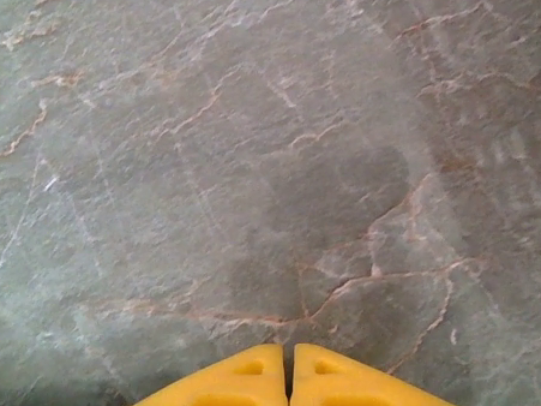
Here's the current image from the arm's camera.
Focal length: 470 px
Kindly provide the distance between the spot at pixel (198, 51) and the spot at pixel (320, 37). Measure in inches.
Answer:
1.0 inches.
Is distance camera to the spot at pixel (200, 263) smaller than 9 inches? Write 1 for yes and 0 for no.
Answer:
1
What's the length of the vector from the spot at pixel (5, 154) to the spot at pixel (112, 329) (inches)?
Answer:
1.8 inches.
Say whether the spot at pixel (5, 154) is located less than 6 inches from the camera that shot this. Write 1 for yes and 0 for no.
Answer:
1
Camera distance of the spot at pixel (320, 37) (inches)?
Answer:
3.8 inches.
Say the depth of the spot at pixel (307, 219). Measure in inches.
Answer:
3.8 inches.
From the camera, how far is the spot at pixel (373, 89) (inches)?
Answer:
3.8 inches.
